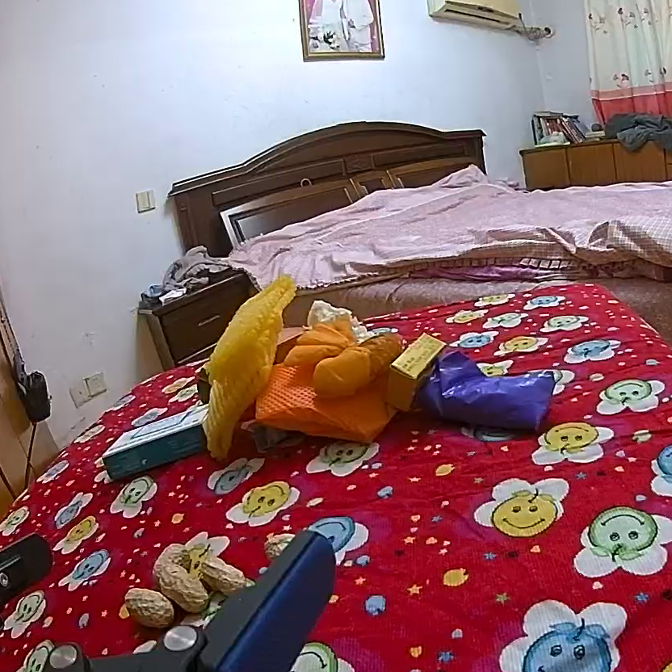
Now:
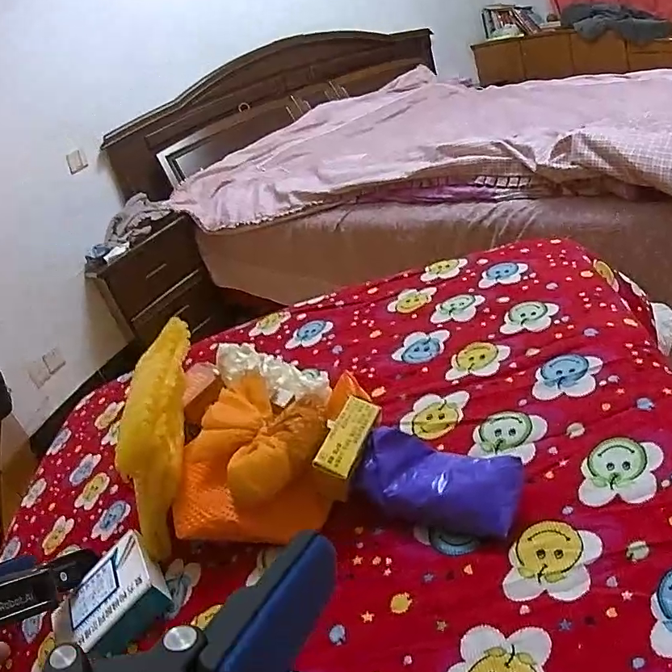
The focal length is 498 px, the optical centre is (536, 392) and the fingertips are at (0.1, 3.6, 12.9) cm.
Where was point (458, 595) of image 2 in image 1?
[494, 462]
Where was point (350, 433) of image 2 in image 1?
[422, 353]
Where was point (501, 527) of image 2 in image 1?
[535, 419]
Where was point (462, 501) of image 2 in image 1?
[506, 399]
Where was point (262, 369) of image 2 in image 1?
[350, 318]
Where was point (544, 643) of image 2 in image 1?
[563, 487]
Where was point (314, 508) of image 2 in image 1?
[381, 411]
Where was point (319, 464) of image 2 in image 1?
[395, 367]
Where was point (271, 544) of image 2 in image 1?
[338, 439]
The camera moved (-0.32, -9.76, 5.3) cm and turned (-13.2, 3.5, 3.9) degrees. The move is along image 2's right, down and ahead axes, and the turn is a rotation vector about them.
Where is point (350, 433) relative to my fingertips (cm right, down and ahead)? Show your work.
Match in image 1: (422, 353)
Lens distortion: small
Without the rotation = (422, 353) rotated by (13.2, -3.5, -3.9) degrees = (377, 241)
Shift in y = 241 − 433 = -192 px
Pixels from centre = 241 − 392 = -151 px
Depth = (focal length × move down − pixels from centre × move ahead) ÷ shift = (498 × (-9.76) − (-151) × 5.3) ÷ (-192) = (-4860.48 − (-800.3)) ÷ (-192) = -4060.18 ÷ (-192) = 21.1 cm
Right of the camera ≈ -8.3 cm
Down from the camera ≈ 1.8 cm
Offset = (right, down, depth) − fingertips = (-8.3, 1.8, 21.1) − (0.1, 3.6, 12.9) = (-8.4, -1.8, 8.2) cm
Is that point where the fingertips would close? no
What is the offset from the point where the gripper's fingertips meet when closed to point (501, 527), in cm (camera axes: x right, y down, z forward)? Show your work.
Match in image 1: (535, 419)
Lens distortion: small
Without the rotation = (535, 419) rotated by (13.2, -3.5, -3.9) degrees = (502, 304)
Shift in y = 304 − 527 = -223 px
Pixels from centre = 304 − 392 = -88 px
Depth = (focal length × move down − pixels from centre × move ahead) ÷ shift = (498 × (-9.76) − (-88) × 5.3) ÷ (-223) = (-4860.48 − (-466.4)) ÷ (-223) = -4394.08 ÷ (-223) = 19.7 cm
Right of the camera ≈ -1.4 cm
Down from the camera ≈ 5.5 cm
Offset = (right, down, depth) − fingertips = (-1.4, 5.5, 19.7) − (0.1, 3.6, 12.9) = (-1.5, 1.9, 6.8) cm
Is that point where the fingertips would close? no
